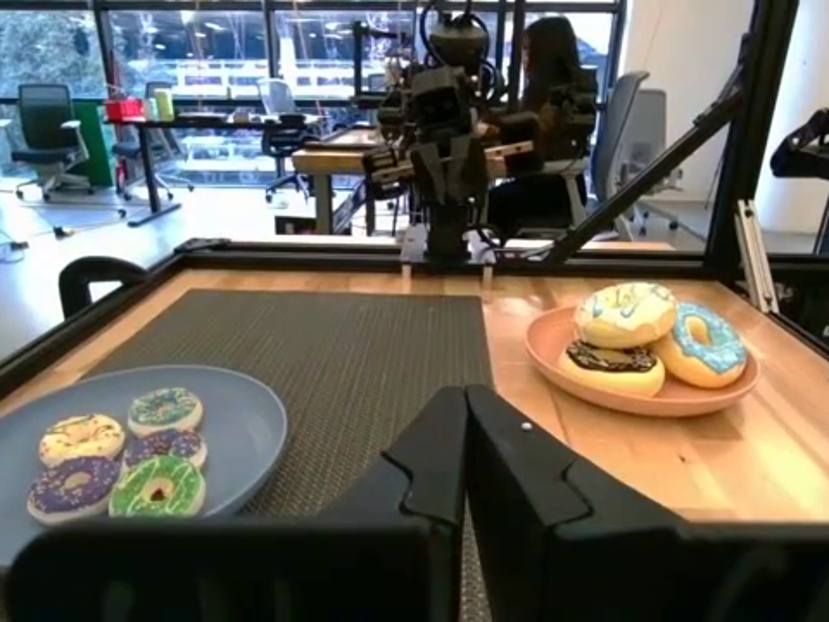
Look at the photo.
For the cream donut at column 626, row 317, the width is 7.8 cm.
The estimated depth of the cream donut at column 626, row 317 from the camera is 44.5 cm.
